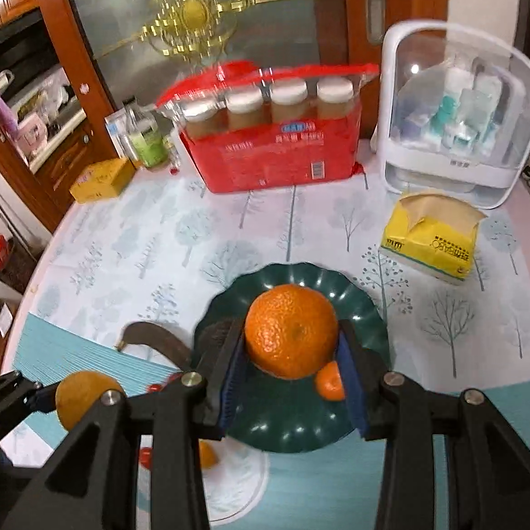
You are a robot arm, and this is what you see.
Question: What's the range from the camera to the green plate at (291, 431)?
A: 26.5 cm B: 52.9 cm
Answer: A

Question: camera to the yellow tissue pack at (429, 241) distance pls
A: 69.8 cm B: 33.3 cm
Answer: B

Question: Say the depth of the small mandarin at (331, 380).
A: 58.9 cm B: 12.4 cm C: 27.0 cm
Answer: C

Question: To grasp the bright orange at (291, 328), what opening width is needed?
A: 1.5 cm B: 4.0 cm C: 6.6 cm D: 2.4 cm
Answer: B

